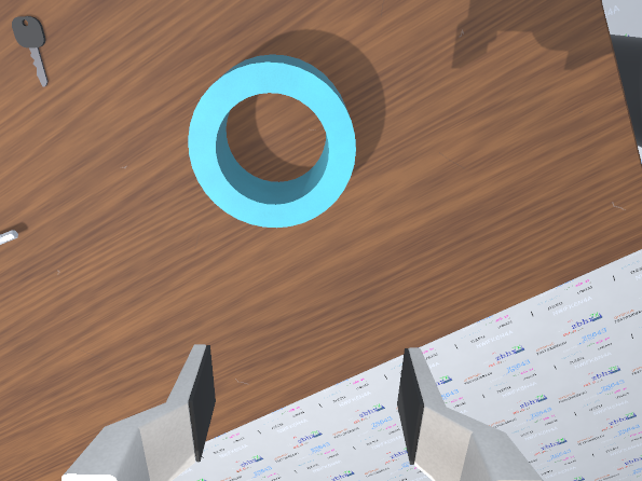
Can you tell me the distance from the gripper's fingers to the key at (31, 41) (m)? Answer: 0.316 m
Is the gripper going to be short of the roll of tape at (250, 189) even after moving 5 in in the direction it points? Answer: Yes
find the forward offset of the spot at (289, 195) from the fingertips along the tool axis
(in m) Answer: 0.209 m
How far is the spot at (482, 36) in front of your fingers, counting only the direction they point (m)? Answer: 0.244 m
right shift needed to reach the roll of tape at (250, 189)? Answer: No
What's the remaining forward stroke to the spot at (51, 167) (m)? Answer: 0.240 m
